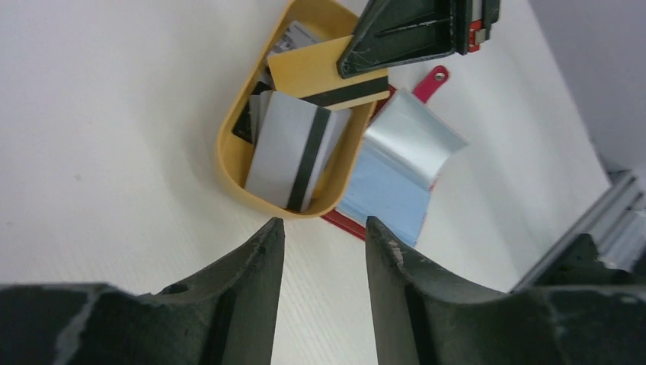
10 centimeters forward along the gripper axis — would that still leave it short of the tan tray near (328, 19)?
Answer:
Yep.
